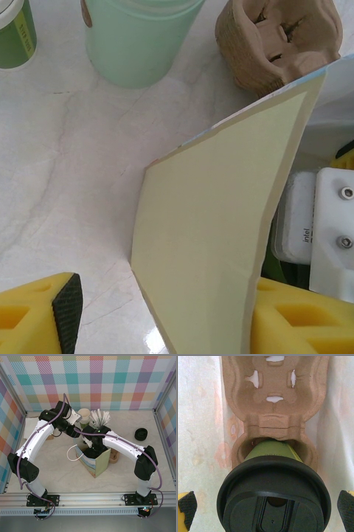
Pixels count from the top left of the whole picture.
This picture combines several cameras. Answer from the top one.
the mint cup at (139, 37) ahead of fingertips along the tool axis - 187 mm
